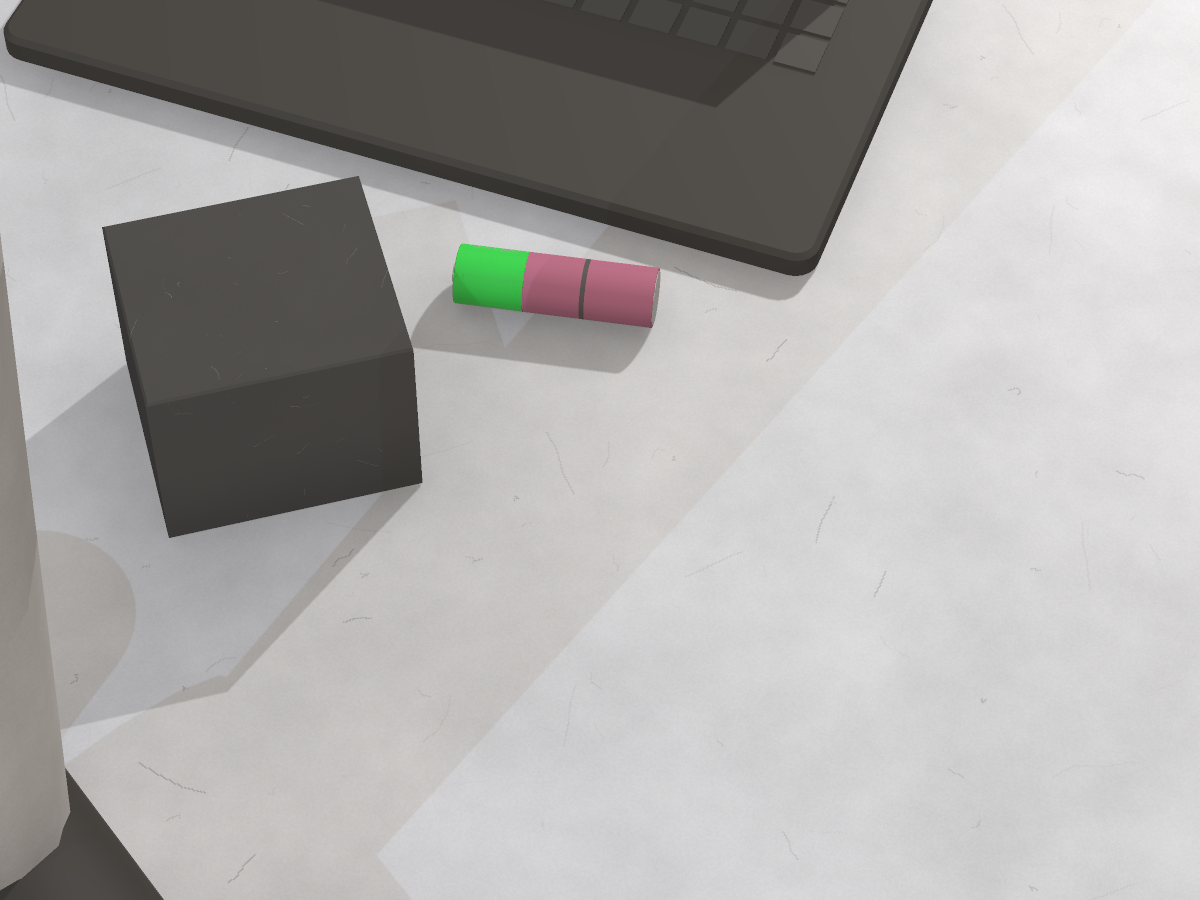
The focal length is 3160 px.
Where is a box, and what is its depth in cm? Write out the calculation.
Location: (266, 355)
Endpoints: (236, 200), (303, 508)
Span in the image = sqrt((303 - 236)^2 + (508 - 200)^2) = 315 px
Real span ≈ 10.4 cm
Distance = focal length * real span / span in the image = 3160 * 10.4 / 315 = 104.3 cm
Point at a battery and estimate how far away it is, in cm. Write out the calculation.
Location: (556, 285)
Endpoints: (452, 272), (658, 298)
Span in the image = sqrt((658 - 452)^2 + (298 - 272)^2) = 208 px
Real span ≈ 7.2 cm
Distance = focal length * real span / span in the image = 3160 * 7.2 / 208 = 109.4 cm
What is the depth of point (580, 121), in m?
1.144
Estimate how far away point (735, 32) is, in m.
1.171
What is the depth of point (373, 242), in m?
1.029
